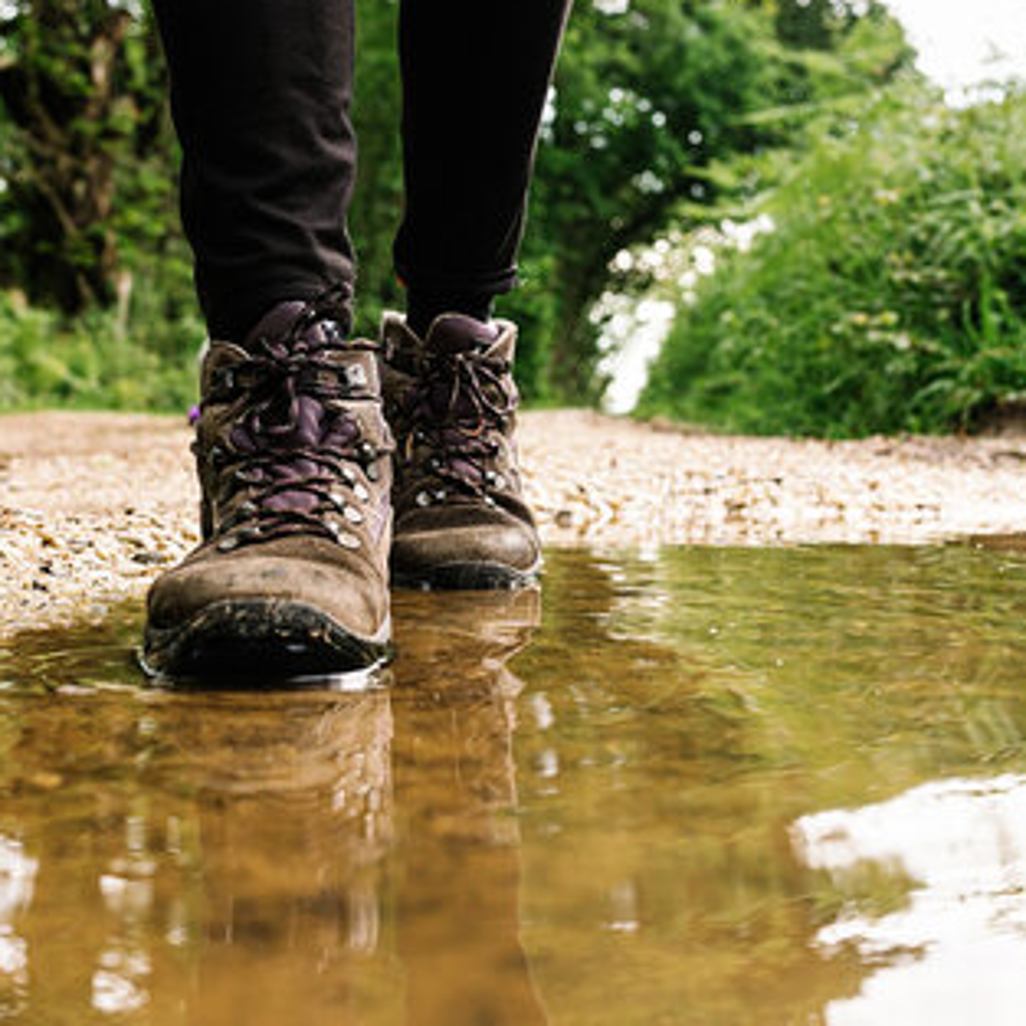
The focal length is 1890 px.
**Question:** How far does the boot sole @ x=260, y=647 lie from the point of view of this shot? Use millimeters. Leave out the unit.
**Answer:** 740

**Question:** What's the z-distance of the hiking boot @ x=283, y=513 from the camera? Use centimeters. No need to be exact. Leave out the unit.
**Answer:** 82

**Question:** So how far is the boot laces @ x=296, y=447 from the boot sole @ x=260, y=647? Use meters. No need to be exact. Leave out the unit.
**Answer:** 0.13

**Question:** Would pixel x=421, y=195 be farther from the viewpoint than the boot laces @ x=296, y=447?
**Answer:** Yes

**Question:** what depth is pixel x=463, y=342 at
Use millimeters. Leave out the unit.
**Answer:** 1037

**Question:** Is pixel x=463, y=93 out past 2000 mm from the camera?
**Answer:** No

